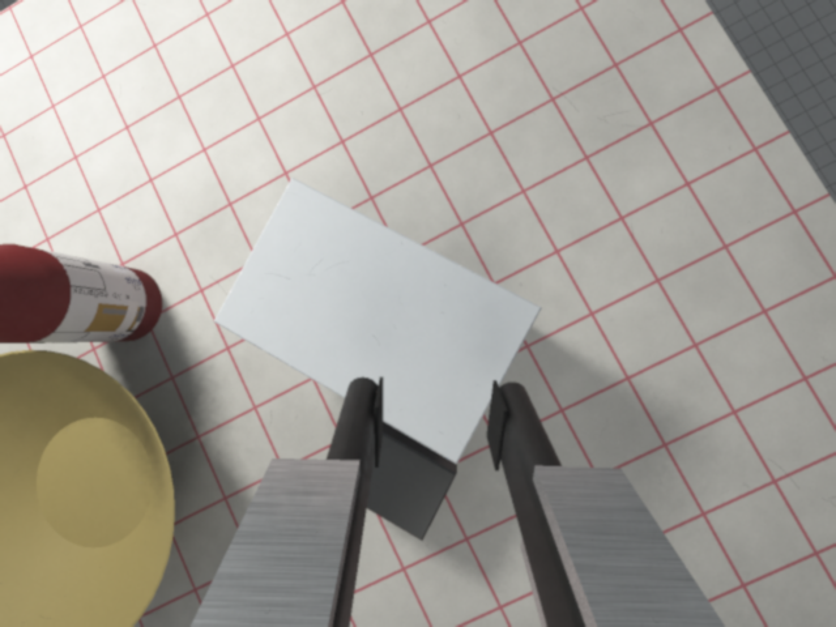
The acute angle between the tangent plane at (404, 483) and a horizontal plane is 0°.
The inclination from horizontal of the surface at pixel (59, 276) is 90°.
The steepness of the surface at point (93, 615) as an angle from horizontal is 43°.
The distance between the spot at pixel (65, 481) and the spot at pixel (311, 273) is 24 cm.
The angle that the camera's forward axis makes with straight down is 6°.
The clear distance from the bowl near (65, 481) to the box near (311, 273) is 7 cm.
